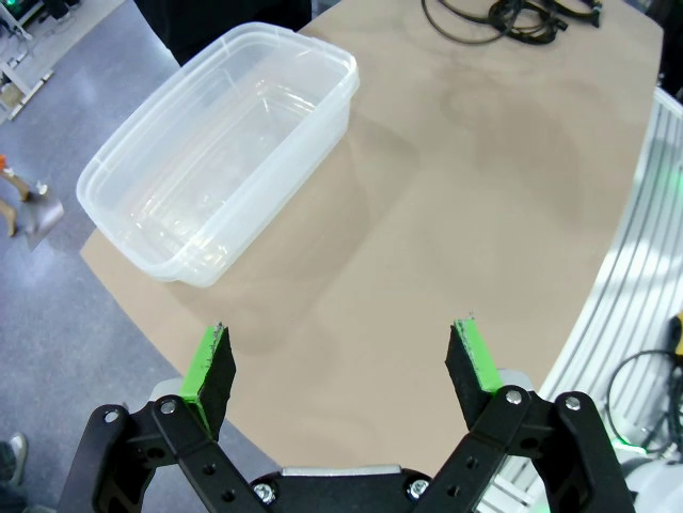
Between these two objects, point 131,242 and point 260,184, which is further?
point 131,242

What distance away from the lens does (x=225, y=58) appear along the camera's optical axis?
0.464 metres

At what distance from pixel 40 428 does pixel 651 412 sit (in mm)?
2120

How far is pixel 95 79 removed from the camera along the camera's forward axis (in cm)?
196.9

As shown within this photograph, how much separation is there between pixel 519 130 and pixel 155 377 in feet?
4.604

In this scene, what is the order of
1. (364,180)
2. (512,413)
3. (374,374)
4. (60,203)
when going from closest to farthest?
1. (512,413)
2. (374,374)
3. (364,180)
4. (60,203)

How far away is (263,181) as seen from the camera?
36.5 centimetres

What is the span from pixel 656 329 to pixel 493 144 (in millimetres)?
443

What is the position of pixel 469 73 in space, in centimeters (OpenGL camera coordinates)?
(19.9, 29.5, -53.1)

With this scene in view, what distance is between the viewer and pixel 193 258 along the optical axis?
0.346 meters

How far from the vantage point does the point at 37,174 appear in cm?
174.5

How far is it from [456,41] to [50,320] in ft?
6.185

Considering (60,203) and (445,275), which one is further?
(60,203)

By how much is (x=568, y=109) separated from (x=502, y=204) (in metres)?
0.230

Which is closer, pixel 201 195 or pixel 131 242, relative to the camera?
pixel 131 242

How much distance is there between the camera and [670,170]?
0.606 metres

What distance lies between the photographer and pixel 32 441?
1.240m

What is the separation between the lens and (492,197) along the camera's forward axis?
1.495ft

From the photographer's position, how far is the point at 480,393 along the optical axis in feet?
0.338

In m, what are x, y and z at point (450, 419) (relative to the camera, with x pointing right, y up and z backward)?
(0.115, -0.164, -0.373)

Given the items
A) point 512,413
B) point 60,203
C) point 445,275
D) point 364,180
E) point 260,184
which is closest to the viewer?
point 512,413

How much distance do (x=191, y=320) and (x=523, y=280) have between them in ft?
1.291

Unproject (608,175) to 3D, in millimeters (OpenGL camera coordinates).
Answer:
(385, 125, -454)
